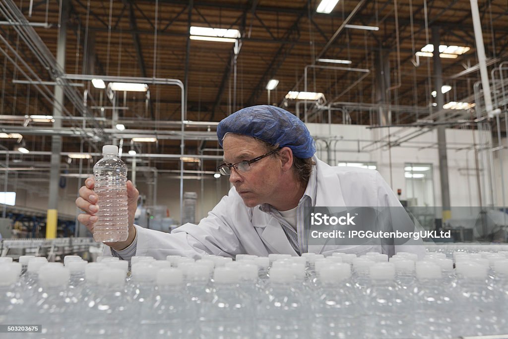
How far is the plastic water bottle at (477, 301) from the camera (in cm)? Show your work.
Endpoints: (480, 260), (480, 338)
Physical size ≈ 13.6 cm
Size in the image = 338 - 260 = 78 px
Focal length ≈ 390 px
Depth = focal length × physical size / size in the image = 390 × 13.6 / 78 = 68.0 cm
